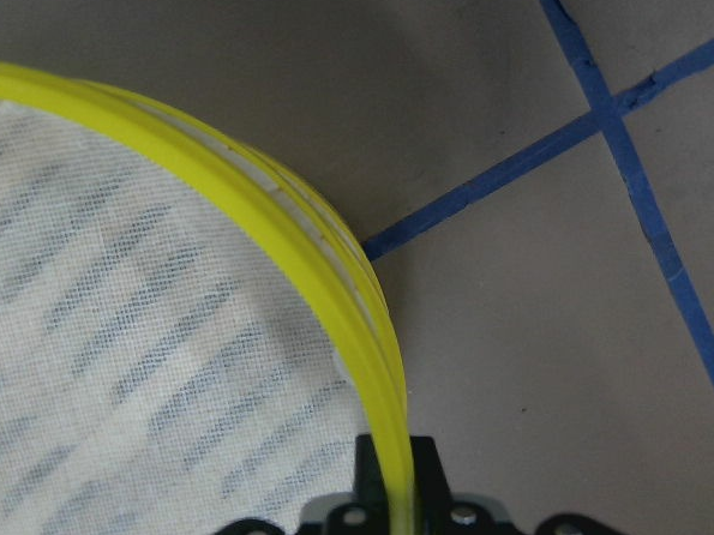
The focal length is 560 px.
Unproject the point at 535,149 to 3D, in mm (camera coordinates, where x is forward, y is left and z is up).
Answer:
(244, -78, 52)

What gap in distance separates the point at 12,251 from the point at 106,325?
3.2 centimetres

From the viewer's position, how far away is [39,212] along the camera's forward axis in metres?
0.147

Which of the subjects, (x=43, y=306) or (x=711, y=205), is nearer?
(x=43, y=306)

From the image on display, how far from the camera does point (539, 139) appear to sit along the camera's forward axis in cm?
24.3

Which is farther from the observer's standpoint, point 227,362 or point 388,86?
point 388,86

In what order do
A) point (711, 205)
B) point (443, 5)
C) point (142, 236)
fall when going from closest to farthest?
point (142, 236) → point (443, 5) → point (711, 205)

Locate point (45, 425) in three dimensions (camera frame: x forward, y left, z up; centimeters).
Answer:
(16.5, 9.3, -4.7)

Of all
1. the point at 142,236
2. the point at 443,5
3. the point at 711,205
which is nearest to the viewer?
the point at 142,236

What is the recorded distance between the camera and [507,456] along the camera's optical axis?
28.0 centimetres

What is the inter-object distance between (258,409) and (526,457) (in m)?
0.173

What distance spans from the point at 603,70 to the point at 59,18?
0.225 metres

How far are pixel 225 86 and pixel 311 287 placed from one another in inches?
5.63

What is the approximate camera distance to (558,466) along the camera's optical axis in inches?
11.13

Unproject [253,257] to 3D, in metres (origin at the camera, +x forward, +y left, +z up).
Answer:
(0.148, 0.027, 0.003)

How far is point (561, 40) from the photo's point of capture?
234 mm

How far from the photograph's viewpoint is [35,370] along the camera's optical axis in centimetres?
16.0

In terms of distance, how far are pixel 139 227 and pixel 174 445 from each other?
0.218ft

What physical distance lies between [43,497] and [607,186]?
0.248m

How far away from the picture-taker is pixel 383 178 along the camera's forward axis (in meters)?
0.244

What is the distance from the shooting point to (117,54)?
227 mm

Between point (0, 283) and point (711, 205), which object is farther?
point (711, 205)

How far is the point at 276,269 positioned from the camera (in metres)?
0.148
